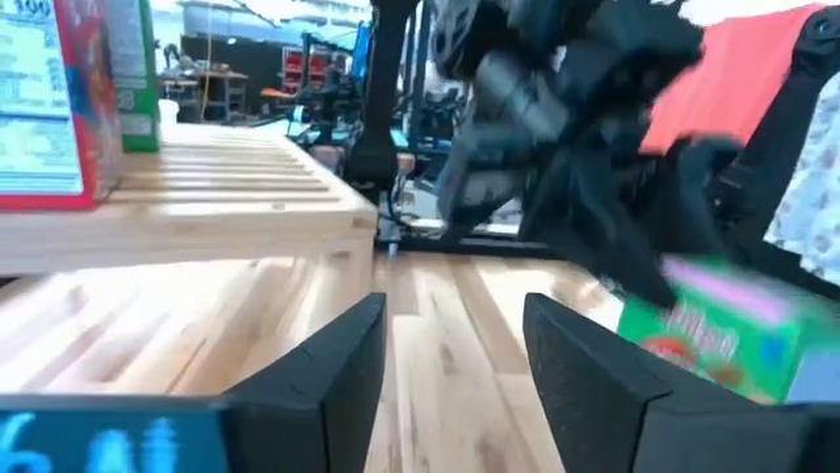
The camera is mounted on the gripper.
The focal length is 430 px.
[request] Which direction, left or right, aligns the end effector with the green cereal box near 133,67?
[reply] Left
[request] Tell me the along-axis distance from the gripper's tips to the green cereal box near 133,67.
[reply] Approximately 231 mm
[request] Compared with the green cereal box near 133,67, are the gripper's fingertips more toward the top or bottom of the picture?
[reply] Bottom
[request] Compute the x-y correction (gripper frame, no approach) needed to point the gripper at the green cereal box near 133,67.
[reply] 221 mm to the left, 69 mm up
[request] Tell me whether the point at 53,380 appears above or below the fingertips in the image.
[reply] Below
